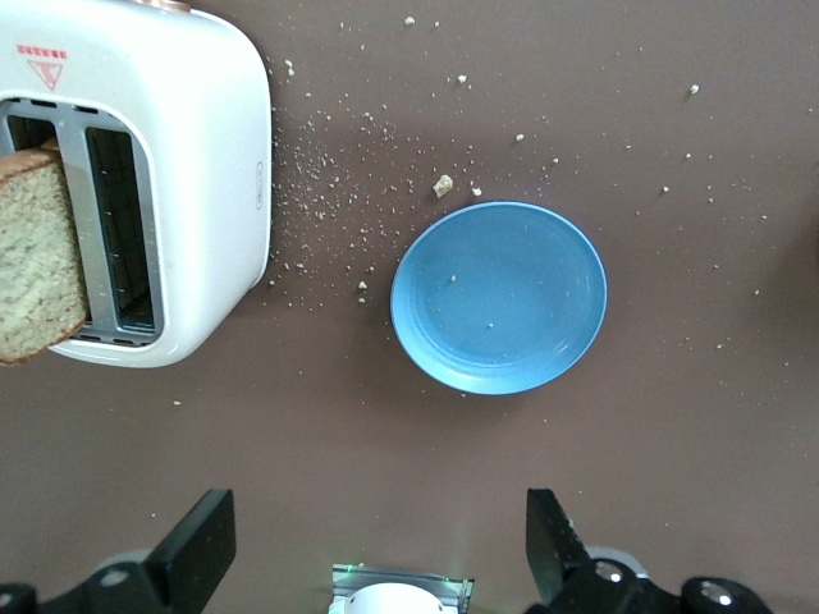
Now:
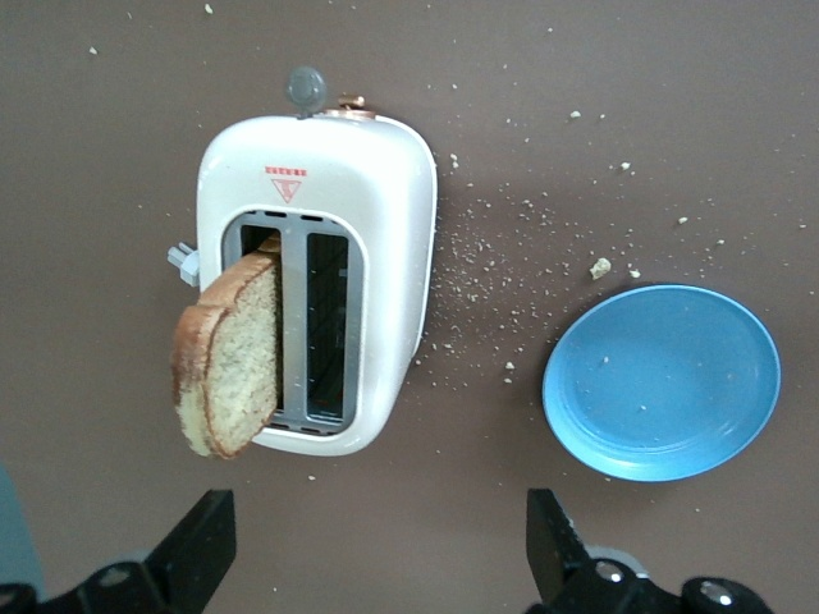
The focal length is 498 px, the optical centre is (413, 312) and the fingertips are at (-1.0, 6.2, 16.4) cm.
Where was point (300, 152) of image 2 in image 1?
[54, 30]
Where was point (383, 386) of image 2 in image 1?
[192, 294]
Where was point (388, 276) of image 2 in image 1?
[178, 177]
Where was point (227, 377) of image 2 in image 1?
[0, 280]
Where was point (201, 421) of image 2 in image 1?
out of view
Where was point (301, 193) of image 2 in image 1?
[65, 79]
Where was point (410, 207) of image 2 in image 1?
[217, 109]
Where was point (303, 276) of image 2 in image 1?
[89, 176]
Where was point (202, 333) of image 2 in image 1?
out of view
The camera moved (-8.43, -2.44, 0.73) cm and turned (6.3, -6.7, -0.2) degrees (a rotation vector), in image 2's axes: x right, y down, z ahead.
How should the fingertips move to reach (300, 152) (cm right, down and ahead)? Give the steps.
Same point in image 1: (54, 30)
Lens distortion: small
Without the rotation = (54, 30) rotated by (-6.3, 6.7, 0.2) degrees = (152, 114)
Disparity in x = 152 − 300 = -148 px
Pixels from centre = 152 − 413 = -261 px
Depth = (focal length × move right − pixels from centre × move ahead) ÷ disparity = (498 × (-8.43) − (-261) × 0.73) ÷ (-148) = (-4198.14 − (-190.53)) ÷ (-148) = -4007.61 ÷ (-148) = 27.1 cm
Right of the camera = (x − centre x) × depth ÷ focal length = (300 − 413) × 27.1 ÷ 498 = -6.1 cm
Down from the camera = (y − centre y) × depth ÷ focal length = (152 − 312) × 27.1 ÷ 498 = -8.7 cm
Offset = (right, down, depth) − fingertips = (-6.1, -8.7, 27.1) − (-1.0, 6.2, 16.4) = (-5.1, -14.9, 10.7) cm
Between the fingers? no
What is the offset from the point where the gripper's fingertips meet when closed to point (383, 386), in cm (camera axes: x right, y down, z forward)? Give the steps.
Same point in image 1: (192, 294)
Lens distortion: small
Without the rotation = (192, 294) rotated by (-6.3, 6.7, 0.2) degrees = (258, 348)
Disparity in x = 258 − 383 = -125 px
Pixels from centre = 258 − 413 = -155 px
Depth = (focal length × move right − pixels from centre × move ahead) ÷ disparity = (498 × (-8.43) − (-155) × 0.73) ÷ (-125) = (-4198.14 − (-113.15)) ÷ (-125) = -4084.99 ÷ (-125) = 32.7 cm
Right of the camera = (x − centre x) × depth ÷ focal length = (383 − 413) × 32.7 ÷ 498 = -2.0 cm
Down from the camera = (y − centre y) × depth ÷ focal length = (386 − 312) × 32.7 ÷ 498 = 4.9 cm
Offset = (right, down, depth) − fingertips = (-2.0, 4.9, 32.7) − (-1.0, 6.2, 16.4) = (-1.0, -1.3, 16.3) cm
Between the fingers? no
